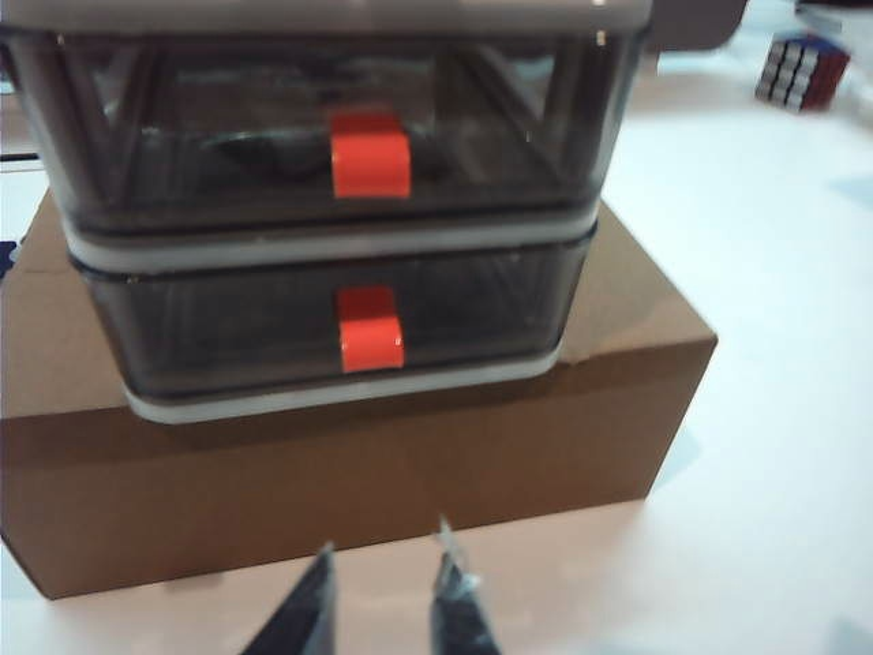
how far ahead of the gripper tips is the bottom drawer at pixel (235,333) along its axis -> 0.080 m
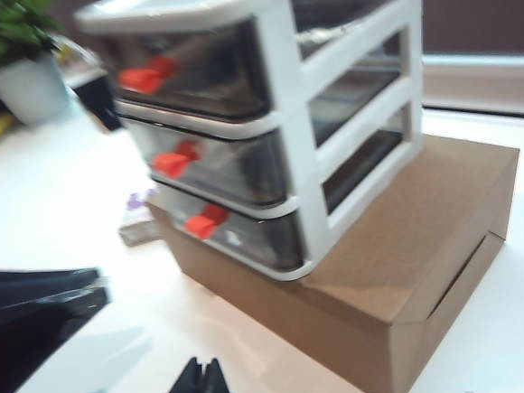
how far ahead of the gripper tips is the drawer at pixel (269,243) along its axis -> 0.130 m
